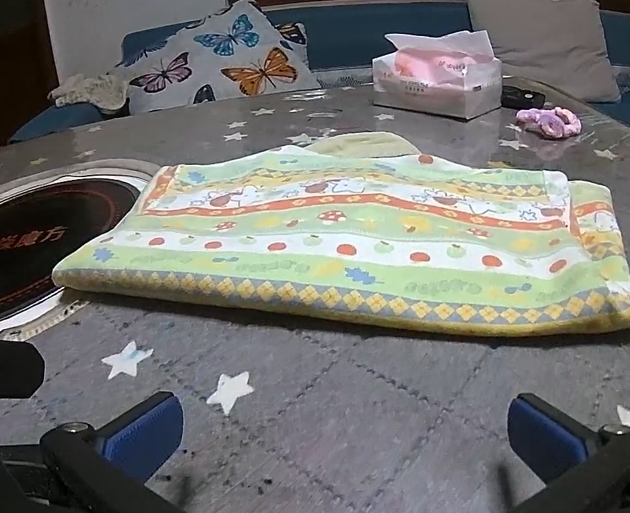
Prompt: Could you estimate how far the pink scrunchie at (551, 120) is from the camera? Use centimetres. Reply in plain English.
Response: Roughly 42.8cm.

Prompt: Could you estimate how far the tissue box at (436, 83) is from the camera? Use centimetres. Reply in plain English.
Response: Roughly 48.6cm.

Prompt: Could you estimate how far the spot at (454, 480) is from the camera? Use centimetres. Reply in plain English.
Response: Roughly 15.4cm.

